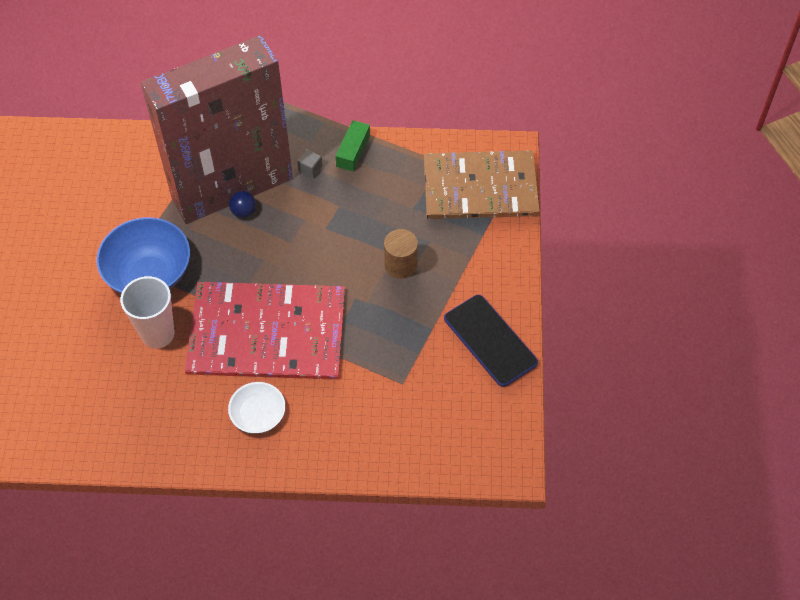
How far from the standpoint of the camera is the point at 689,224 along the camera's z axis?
3.092 metres

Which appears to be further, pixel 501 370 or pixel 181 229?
pixel 181 229

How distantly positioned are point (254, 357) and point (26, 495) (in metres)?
1.088

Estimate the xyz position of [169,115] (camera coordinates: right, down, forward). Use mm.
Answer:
(-325, -260, 1800)

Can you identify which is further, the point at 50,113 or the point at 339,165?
the point at 50,113

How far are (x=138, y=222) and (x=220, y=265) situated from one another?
0.141 metres

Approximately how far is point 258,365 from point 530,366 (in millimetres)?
400

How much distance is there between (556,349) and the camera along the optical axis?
2915mm

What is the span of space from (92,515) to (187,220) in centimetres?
96.5

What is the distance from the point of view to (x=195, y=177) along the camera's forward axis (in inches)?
76.26

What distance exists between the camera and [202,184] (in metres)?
1.959

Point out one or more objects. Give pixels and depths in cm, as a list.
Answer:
- bowl [256, 407]: 184.8 cm

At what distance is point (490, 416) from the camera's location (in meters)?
1.844

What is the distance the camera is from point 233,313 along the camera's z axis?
192.2 cm

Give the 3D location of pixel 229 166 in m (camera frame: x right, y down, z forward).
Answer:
(-0.261, -0.205, 1.957)

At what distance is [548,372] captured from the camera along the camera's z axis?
2884 mm

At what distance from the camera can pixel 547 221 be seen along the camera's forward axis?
309.8 centimetres

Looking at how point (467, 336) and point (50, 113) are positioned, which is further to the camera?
point (50, 113)
